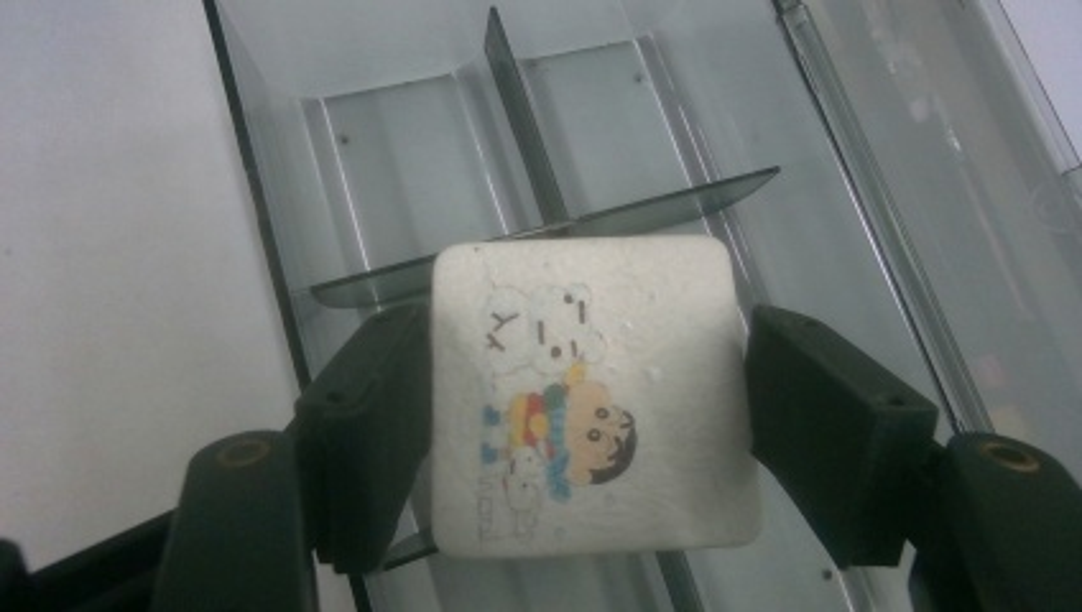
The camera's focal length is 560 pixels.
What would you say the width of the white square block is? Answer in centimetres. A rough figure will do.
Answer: 5 cm.
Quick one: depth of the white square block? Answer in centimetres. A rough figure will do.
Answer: 9 cm.
